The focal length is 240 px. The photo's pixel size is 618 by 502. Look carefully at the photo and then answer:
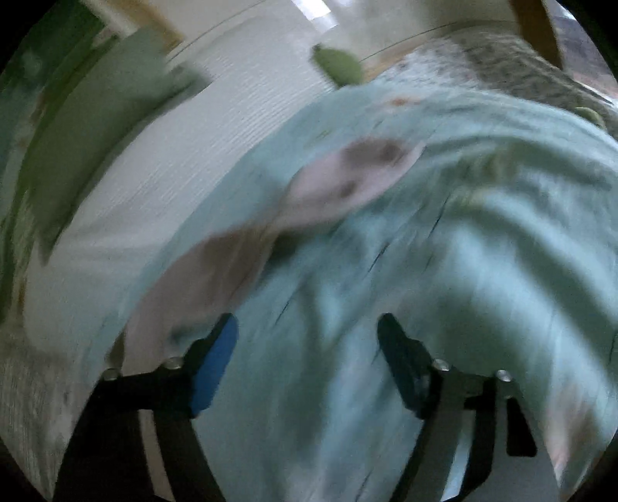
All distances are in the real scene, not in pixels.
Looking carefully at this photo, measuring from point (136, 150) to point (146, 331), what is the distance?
43.7 cm

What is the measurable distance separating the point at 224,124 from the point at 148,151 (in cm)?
20.9

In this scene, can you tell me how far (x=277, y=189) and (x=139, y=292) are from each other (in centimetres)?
43.6

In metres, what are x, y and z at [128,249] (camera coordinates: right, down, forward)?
(-0.484, -0.011, 0.500)

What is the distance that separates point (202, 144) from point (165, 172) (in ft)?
0.39

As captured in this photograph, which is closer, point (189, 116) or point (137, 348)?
point (137, 348)

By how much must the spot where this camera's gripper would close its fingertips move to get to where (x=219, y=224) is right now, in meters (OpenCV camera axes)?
(-0.161, -0.087, 0.267)

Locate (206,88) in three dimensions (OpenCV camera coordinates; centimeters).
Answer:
(-26.3, -42.0, 45.6)

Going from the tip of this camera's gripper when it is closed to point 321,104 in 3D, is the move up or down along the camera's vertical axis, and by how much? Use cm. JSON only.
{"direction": "up", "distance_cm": 38.3}

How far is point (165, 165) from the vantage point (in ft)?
1.59

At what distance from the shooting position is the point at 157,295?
1.223 feet

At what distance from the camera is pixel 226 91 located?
47.6 cm

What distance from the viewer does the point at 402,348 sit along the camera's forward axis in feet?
0.28

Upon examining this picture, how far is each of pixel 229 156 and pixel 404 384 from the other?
0.59 metres

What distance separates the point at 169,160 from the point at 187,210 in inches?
5.53

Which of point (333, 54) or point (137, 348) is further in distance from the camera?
point (333, 54)

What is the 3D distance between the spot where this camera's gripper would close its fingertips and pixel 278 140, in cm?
45.1

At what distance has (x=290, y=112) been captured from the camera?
53.8 centimetres

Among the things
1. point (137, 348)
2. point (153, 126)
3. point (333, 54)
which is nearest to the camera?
point (137, 348)

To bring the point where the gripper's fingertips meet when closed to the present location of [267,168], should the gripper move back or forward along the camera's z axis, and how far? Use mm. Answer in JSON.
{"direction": "forward", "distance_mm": 282}

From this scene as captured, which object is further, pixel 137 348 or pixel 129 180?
pixel 129 180

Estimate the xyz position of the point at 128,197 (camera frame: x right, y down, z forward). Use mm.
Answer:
(-466, -144, 468)

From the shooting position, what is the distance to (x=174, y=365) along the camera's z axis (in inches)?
2.80

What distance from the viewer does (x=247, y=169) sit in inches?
18.87

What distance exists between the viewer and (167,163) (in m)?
0.49

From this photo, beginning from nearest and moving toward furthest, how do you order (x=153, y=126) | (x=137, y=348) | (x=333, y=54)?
(x=137, y=348), (x=153, y=126), (x=333, y=54)

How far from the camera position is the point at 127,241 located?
0.49m
